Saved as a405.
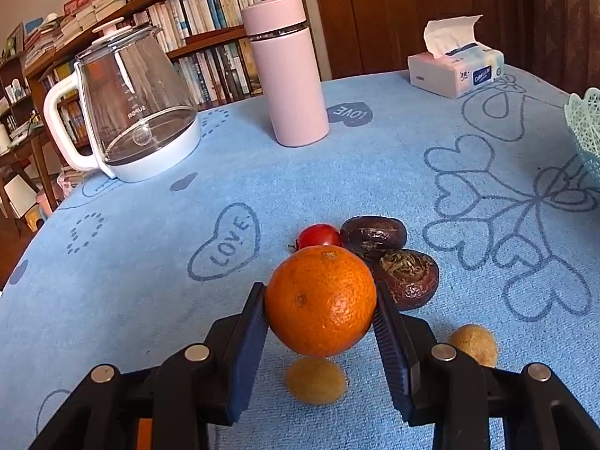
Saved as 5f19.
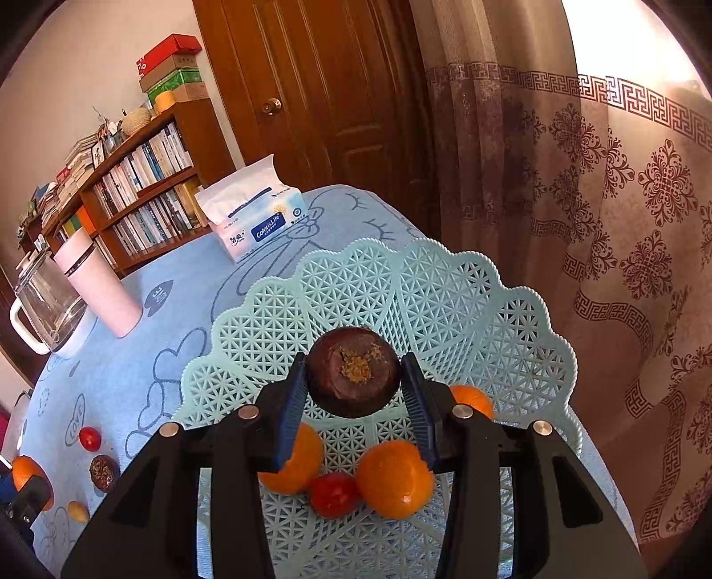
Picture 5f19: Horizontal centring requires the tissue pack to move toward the right.
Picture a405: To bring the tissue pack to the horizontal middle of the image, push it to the left.
